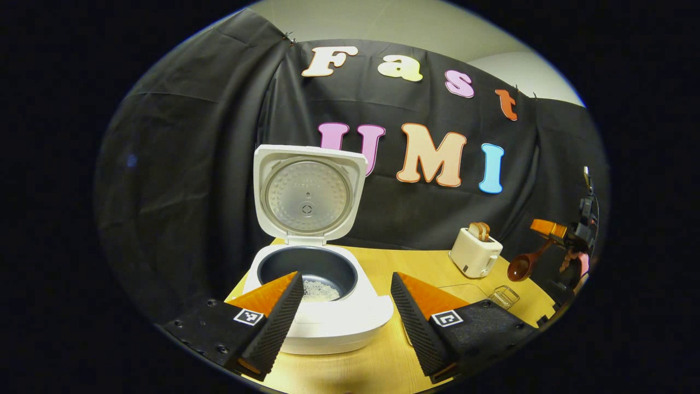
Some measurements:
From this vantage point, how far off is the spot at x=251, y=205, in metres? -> 0.710
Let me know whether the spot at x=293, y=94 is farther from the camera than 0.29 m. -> Yes.
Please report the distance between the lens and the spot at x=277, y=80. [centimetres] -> 59.8
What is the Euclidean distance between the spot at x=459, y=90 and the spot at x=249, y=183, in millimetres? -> 1096
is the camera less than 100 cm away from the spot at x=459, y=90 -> Yes.
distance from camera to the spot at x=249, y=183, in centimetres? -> 67.6
